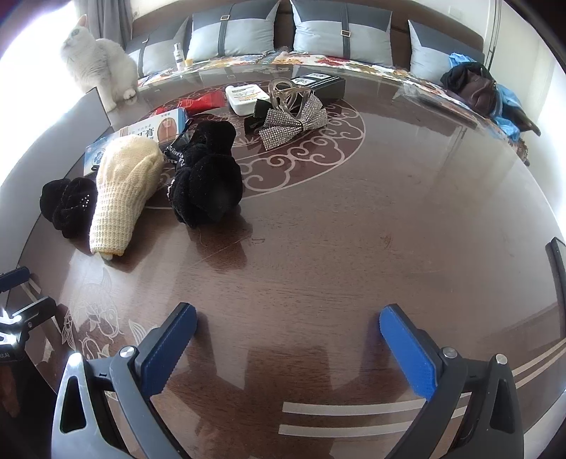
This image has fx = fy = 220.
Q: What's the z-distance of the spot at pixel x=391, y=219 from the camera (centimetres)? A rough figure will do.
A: 15
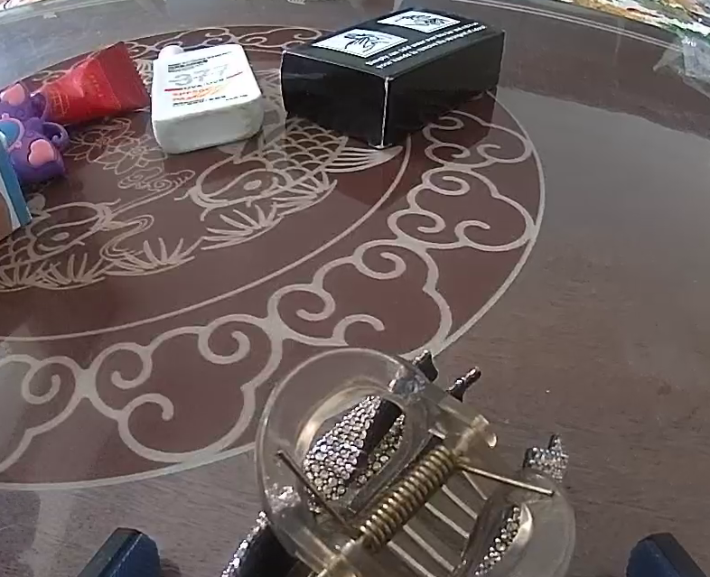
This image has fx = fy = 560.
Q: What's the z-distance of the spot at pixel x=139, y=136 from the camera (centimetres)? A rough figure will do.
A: 24
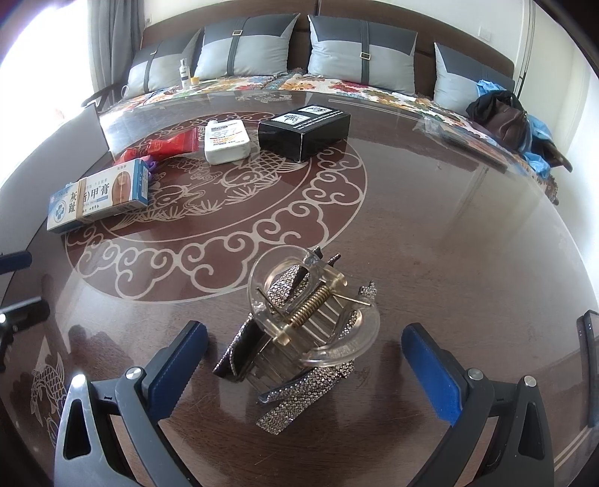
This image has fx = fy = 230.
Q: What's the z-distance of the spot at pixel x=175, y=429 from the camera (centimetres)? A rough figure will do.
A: 8
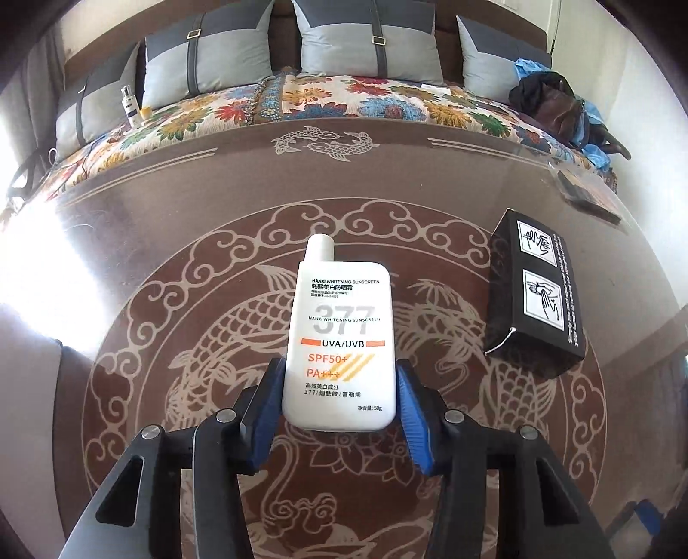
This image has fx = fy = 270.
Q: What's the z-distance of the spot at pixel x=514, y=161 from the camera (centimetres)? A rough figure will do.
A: 27
